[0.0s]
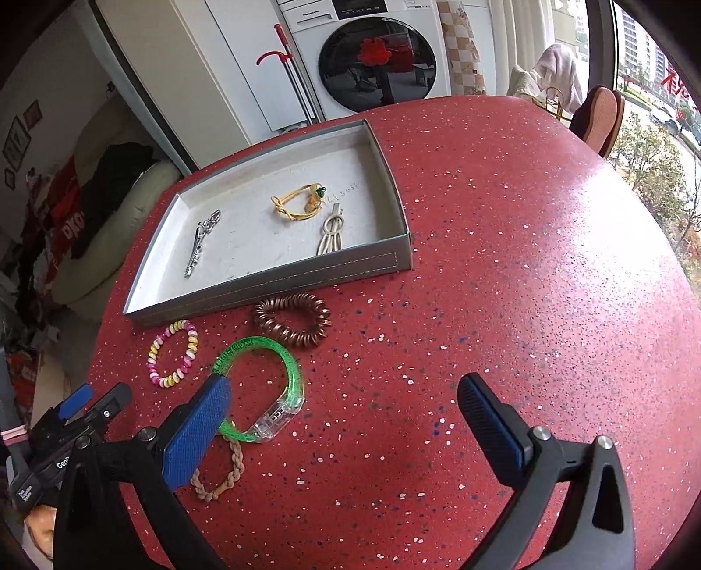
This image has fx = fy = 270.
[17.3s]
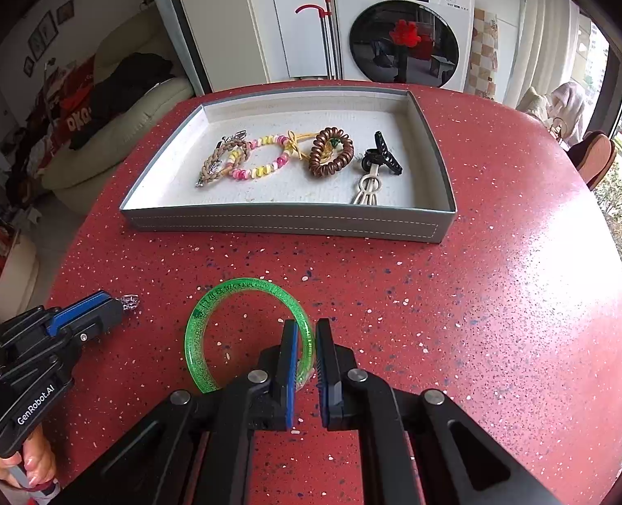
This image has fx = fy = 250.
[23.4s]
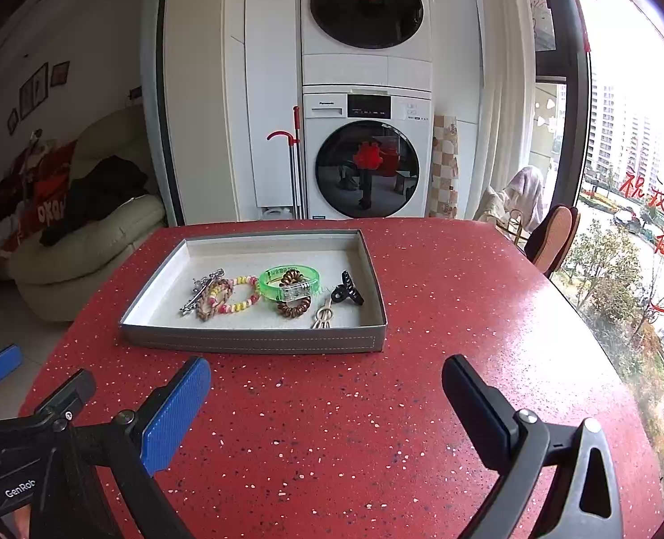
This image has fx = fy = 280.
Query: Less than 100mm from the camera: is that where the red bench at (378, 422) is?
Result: no
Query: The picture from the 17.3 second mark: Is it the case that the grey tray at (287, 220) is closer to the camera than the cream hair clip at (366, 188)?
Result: yes
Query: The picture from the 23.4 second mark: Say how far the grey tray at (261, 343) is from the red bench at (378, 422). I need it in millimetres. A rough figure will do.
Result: 129mm
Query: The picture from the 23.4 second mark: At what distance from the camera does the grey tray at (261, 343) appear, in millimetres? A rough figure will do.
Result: 250mm
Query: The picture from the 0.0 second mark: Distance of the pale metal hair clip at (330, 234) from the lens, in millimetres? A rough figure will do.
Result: 222mm
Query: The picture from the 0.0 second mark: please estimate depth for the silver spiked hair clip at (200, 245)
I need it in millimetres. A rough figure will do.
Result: 276mm
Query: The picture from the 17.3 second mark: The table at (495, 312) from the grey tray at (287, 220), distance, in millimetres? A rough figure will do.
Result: 167mm
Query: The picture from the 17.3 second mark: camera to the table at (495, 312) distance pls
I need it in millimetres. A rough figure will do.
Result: 141mm
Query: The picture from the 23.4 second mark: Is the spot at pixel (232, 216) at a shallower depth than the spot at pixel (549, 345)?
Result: no
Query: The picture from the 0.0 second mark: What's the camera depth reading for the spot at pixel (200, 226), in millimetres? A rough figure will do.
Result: 284mm
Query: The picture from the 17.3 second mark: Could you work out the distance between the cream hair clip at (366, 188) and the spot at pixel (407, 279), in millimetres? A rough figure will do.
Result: 86mm
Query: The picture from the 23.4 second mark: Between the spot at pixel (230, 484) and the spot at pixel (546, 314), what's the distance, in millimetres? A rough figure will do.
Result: 413mm
